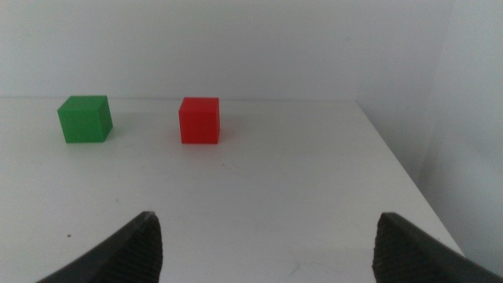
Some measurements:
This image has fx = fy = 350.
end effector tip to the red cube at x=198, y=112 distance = 0.370 metres.
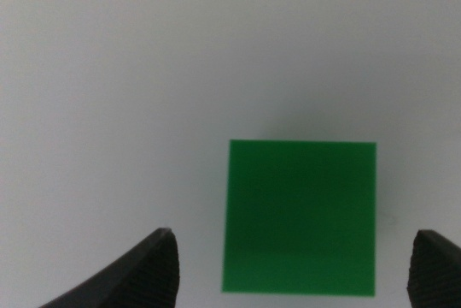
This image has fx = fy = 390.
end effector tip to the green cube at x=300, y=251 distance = 0.016 metres.
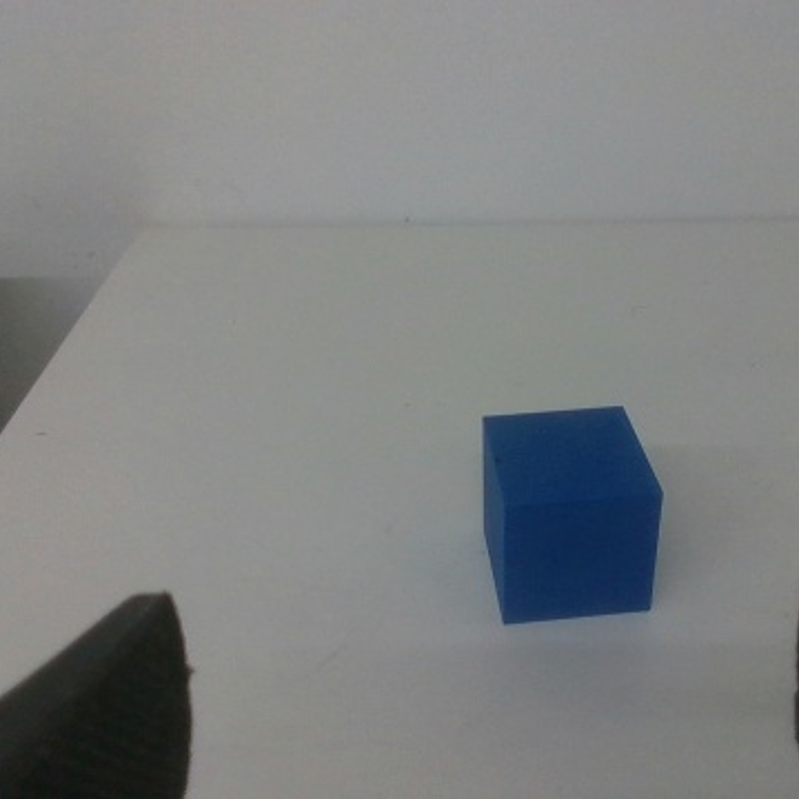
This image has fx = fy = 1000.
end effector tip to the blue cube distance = 0.198 metres.
